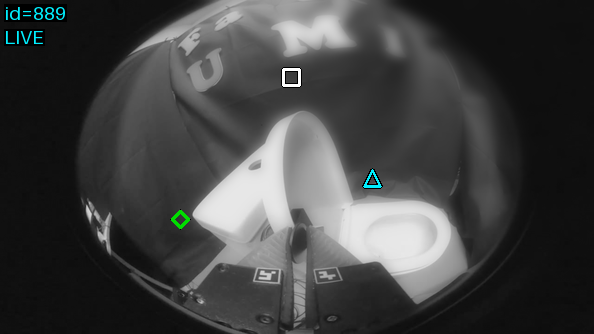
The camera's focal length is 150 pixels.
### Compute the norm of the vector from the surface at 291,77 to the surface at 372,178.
Roughly 975 millimetres.

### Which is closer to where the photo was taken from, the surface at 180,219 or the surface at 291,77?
The surface at 291,77.

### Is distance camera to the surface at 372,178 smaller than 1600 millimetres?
Yes.

